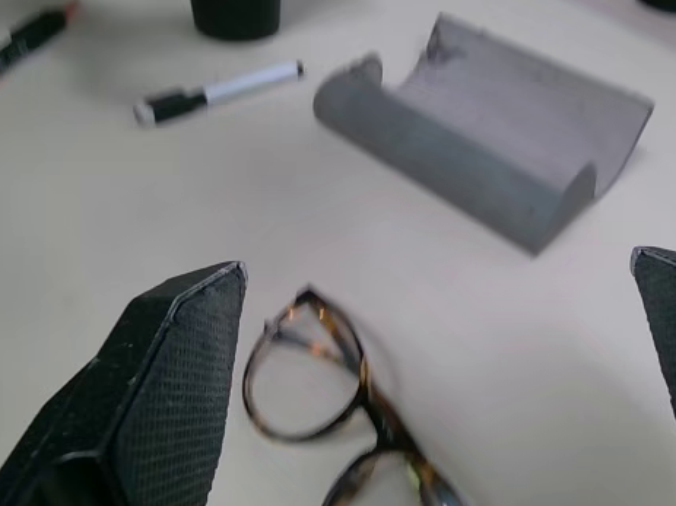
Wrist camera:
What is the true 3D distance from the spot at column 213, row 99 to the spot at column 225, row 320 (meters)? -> About 0.277 meters, straight-line.
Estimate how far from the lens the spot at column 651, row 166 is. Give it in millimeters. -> 325 millimeters or so.
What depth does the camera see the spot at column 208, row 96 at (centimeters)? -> It's roughly 34.0 centimeters from the lens.
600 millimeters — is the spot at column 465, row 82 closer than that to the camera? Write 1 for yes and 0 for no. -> 1
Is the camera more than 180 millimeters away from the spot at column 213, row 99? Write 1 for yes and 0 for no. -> 1
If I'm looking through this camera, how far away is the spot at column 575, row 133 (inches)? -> 12.8 inches or so.
